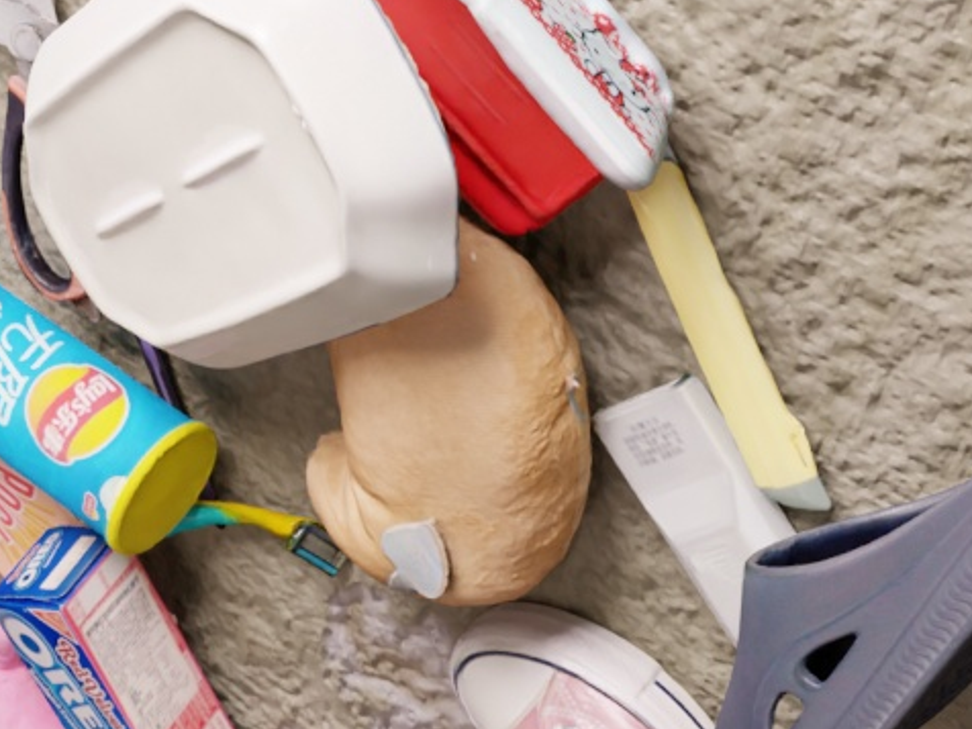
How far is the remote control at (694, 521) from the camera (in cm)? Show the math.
Edge pixels: (597, 412), (736, 639)
Actual size across the view ≈ 10.7 cm
Apparent size = √((736 - 597)² + (639 - 412)²) = 266 px
Focal length ≈ 1870 px
Depth = focal length · actual size / apparent size = 1870 · 10.7 / 266 = 75.2 cm
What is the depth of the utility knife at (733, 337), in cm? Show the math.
Edge pixels: (650, 182), (803, 509)
Actual size across the view ≈ 13.7 cm
Apparent size = √((803 - 650)² + (509 - 182)²) = 361 px
Depth = focal length · actual size / apparent size = 1870 · 13.7 / 361 = 71.0 cm
